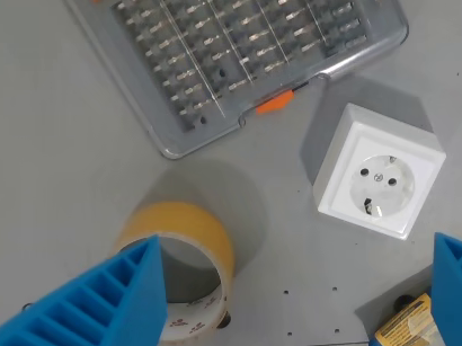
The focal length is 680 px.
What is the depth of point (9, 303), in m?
0.501
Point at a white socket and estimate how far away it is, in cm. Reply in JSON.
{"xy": [383, 162], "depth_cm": 42.3}
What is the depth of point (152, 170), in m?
0.459
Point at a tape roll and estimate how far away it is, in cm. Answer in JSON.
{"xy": [180, 221], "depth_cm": 44.2}
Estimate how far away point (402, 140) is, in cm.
40.7
